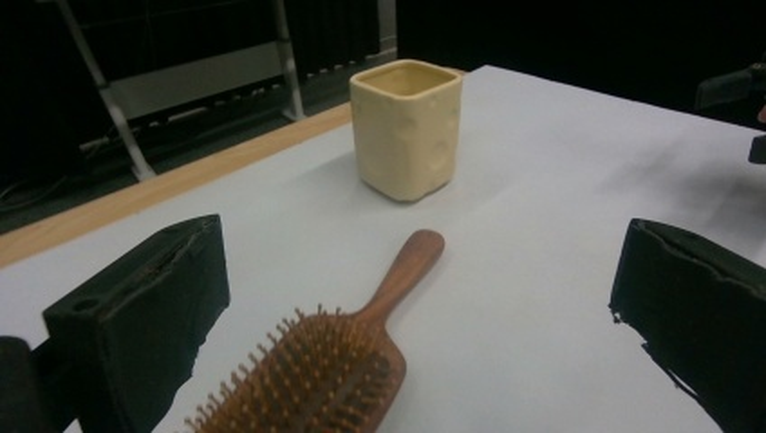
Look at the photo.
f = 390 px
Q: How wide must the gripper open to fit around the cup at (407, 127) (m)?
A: 0.100 m.
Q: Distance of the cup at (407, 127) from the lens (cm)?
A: 33.3 cm.
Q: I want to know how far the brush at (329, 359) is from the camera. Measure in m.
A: 0.227 m.
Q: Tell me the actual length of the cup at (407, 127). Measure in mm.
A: 143 mm.
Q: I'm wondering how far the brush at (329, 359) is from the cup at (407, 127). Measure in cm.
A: 19.8 cm.
